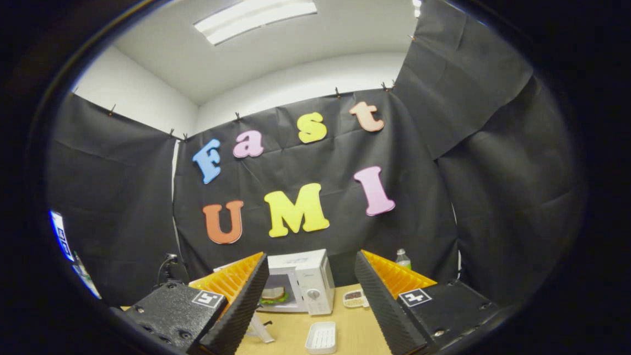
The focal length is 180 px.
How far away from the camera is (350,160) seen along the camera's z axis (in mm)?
1035

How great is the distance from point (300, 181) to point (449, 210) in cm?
93.4

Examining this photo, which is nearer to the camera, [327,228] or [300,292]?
[300,292]

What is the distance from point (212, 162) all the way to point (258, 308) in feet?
3.52

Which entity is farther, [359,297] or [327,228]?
[327,228]

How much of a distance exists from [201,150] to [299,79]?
1416 mm

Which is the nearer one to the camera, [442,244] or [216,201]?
[442,244]

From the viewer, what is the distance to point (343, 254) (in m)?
0.84

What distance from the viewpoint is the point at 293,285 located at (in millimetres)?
503

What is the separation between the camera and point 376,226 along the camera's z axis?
872 millimetres

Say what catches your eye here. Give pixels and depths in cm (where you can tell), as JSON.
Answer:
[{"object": "wooden table", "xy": [353, 334]}, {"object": "sandwich", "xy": [273, 294], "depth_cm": 56.0}]

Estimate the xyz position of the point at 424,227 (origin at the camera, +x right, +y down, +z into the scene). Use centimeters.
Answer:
(60.7, 30.8, 80.6)

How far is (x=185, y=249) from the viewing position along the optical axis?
2.719ft

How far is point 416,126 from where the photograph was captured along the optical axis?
996 millimetres

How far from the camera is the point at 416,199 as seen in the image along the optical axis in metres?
0.87

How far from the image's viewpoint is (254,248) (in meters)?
0.90

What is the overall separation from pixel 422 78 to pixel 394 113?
388mm

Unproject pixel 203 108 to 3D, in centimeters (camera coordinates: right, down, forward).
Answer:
(-150.2, -109.3, 187.1)
